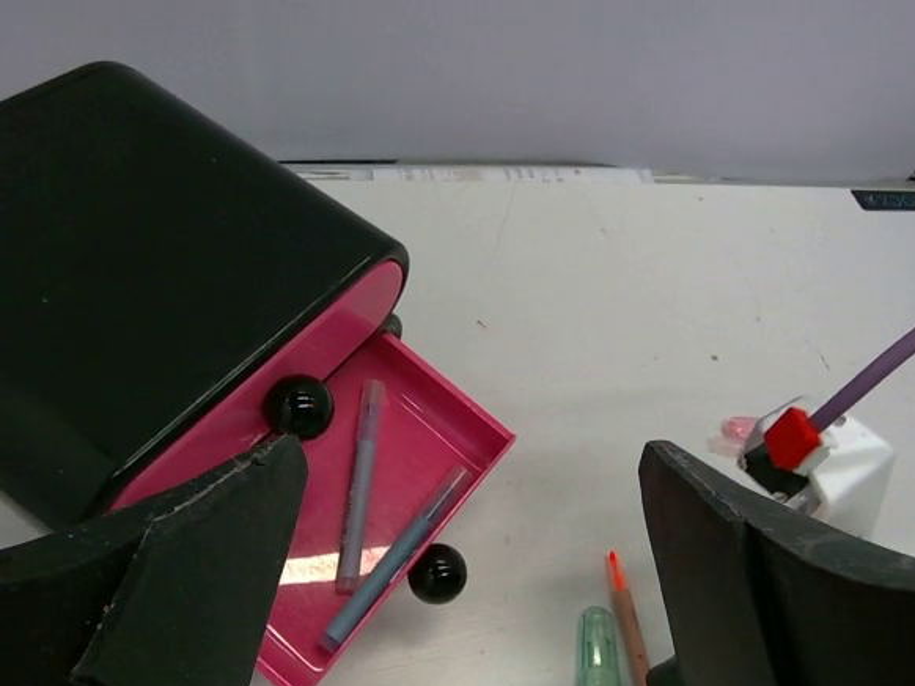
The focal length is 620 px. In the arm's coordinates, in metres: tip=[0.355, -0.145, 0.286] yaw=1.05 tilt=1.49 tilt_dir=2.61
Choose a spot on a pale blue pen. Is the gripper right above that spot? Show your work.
Pale blue pen: pixel (374, 582)
Spot straight below the gripper: (387, 663)
Error right in the image ≈ -0.015 m
Error up in the image ≈ 0.020 m
Image right, in the arm's axes = (cos(yaw), sin(yaw)) = (cos(1.05), sin(1.05)) = (0.498, 0.867)
Image up, in the arm's axes = (-sin(yaw), cos(yaw)) = (-0.867, 0.498)
Move = error right × image right + error up × image up = -0.015 × (0.498, 0.867) + 0.020 × (-0.867, 0.498) = (-0.025, -0.003) m
Target = tip + move = (0.355, -0.145) + (-0.025, -0.003) = (0.330, -0.148) m
Distance to move = √((-0.025)² + (-0.003)²) = 0.025 m
Lined up (within 0.02 m)? 0.025 ≥ 0.02, so no
